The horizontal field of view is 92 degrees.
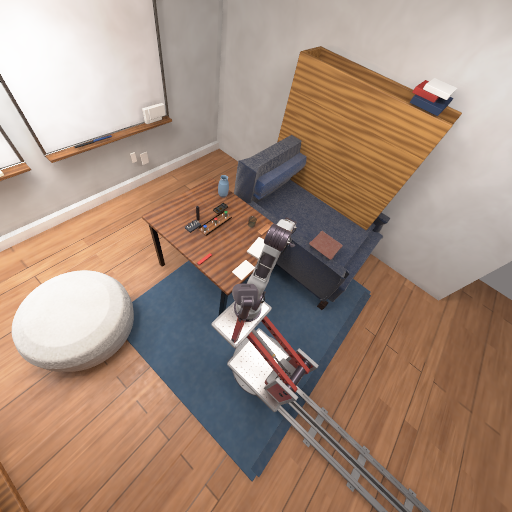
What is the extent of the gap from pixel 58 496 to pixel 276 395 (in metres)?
1.539

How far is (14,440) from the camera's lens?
67.62 inches

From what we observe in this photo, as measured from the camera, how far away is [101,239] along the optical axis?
8.912ft

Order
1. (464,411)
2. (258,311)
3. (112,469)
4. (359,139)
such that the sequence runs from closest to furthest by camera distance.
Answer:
(258,311) → (112,469) → (359,139) → (464,411)

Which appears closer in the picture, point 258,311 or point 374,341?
point 258,311

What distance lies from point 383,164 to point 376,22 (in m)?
1.088

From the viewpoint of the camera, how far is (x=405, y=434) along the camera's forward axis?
214.7cm

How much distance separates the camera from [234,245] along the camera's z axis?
2029 millimetres

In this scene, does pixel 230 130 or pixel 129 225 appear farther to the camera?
pixel 230 130

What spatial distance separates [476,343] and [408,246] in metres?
1.298

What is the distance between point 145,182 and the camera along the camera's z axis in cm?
329.5

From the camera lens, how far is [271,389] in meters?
1.785

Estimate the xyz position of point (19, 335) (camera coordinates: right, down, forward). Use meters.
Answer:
(-1.664, 0.559, 1.747)

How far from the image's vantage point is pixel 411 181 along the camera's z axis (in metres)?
2.469

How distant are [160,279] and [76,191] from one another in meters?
1.371

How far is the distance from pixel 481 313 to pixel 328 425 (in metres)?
2.447

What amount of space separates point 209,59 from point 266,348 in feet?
10.802

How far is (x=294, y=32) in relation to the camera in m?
2.388

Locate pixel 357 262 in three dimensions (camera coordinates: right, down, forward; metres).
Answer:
(1.019, 0.065, 2.492)

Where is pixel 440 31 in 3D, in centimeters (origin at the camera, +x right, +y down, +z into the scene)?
(132.8, -161.6, 178.8)

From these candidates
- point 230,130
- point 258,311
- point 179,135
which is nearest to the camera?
point 258,311

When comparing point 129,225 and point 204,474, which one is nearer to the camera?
point 204,474

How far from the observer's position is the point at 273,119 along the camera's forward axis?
3.074 meters
